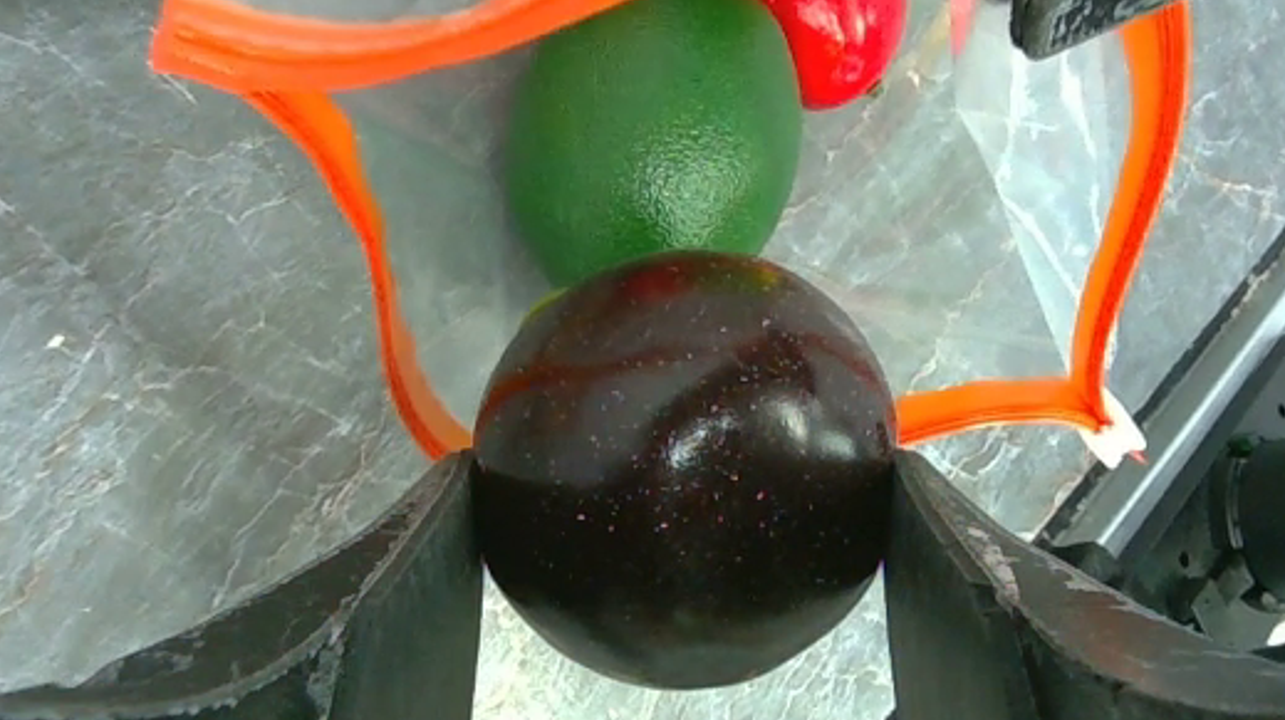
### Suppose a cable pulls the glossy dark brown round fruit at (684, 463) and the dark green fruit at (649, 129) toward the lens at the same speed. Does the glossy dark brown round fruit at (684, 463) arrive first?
yes

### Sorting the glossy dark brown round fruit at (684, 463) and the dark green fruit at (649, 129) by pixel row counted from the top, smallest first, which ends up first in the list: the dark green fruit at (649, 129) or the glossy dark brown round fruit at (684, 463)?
the dark green fruit

